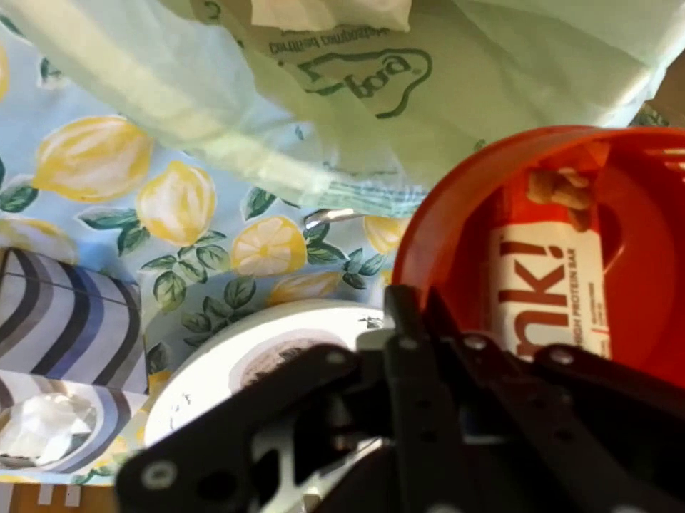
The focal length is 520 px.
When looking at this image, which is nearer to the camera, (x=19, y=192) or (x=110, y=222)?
(x=19, y=192)

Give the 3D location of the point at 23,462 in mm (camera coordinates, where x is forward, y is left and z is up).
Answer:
(385, 240, -156)

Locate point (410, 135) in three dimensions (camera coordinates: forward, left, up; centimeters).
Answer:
(29.2, -3.7, 6.7)

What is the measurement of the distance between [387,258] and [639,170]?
370mm

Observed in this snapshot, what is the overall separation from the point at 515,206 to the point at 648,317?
0.086 meters

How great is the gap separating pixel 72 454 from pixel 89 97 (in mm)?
271

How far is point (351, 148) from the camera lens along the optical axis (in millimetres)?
250

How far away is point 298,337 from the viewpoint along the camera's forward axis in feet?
1.954

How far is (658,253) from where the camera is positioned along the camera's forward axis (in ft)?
0.692

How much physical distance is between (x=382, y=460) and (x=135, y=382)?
13.70 inches

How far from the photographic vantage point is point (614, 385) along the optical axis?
110 millimetres

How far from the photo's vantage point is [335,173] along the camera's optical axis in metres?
0.230

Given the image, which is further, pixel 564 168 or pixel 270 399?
pixel 564 168

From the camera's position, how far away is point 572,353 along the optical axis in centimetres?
12.1

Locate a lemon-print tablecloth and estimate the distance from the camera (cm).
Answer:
(95,157), 39.6 cm

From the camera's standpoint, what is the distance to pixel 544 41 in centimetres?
27.2

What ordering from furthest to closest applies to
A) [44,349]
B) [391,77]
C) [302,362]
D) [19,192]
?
[19,192] → [44,349] → [391,77] → [302,362]

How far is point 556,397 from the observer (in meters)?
0.100
